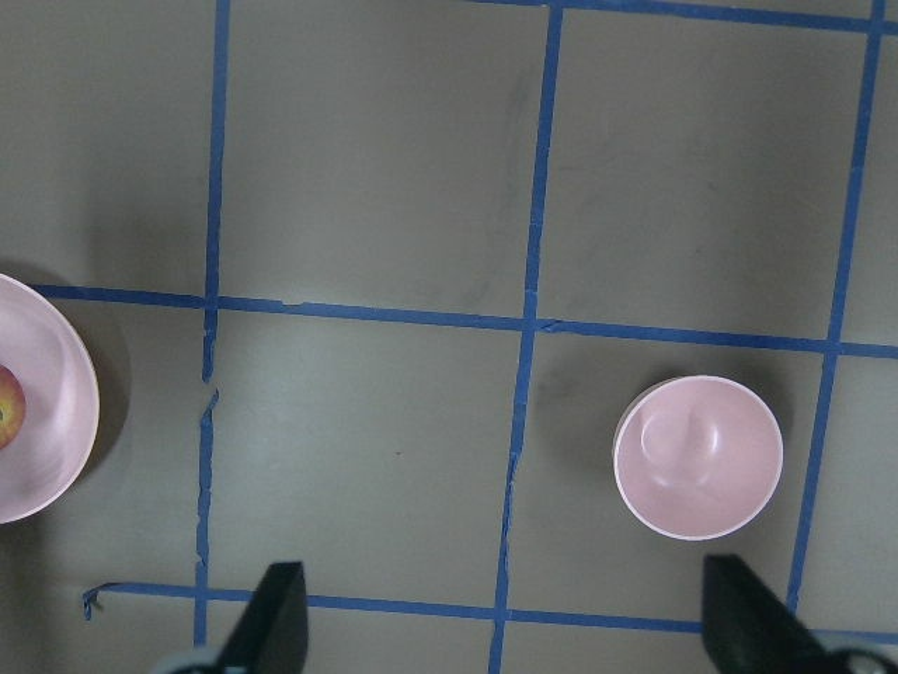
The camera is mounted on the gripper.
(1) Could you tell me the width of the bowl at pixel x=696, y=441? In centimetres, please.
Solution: 12.0
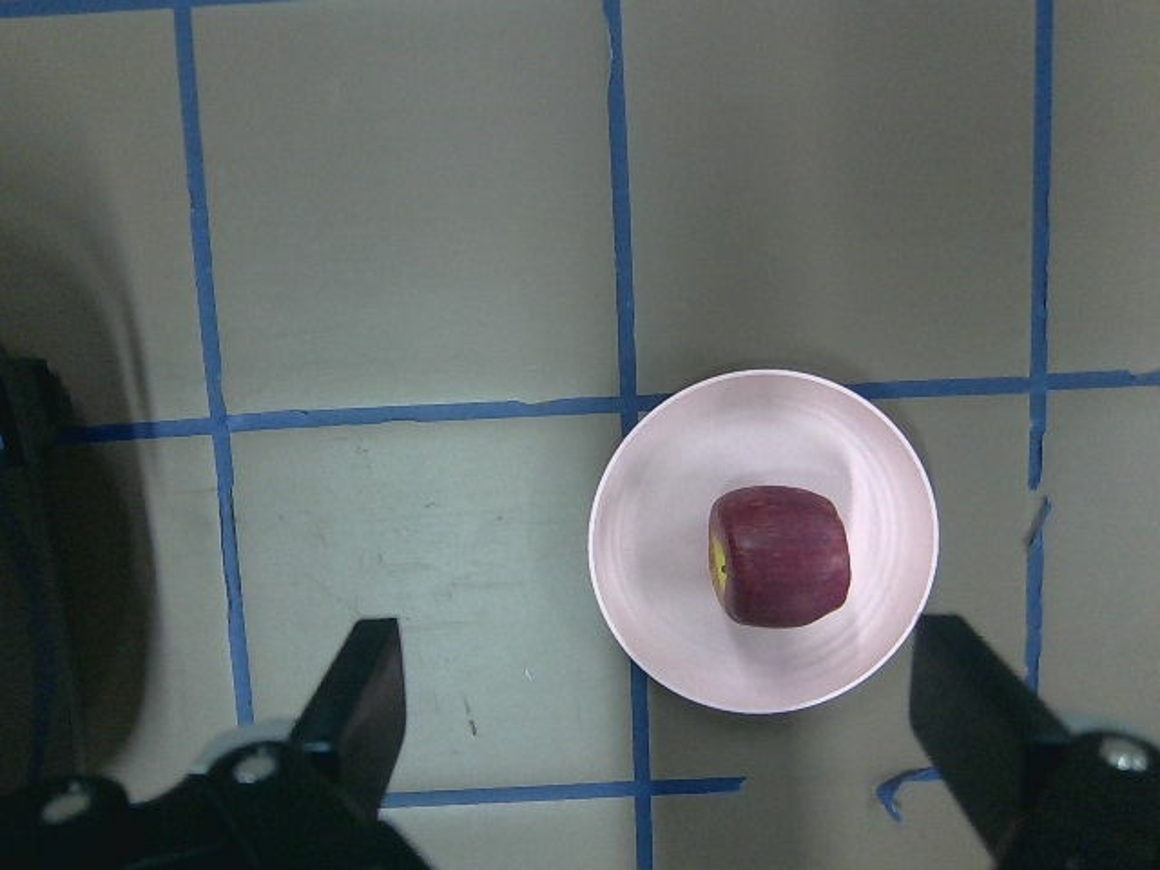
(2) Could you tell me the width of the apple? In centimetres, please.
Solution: 7.3
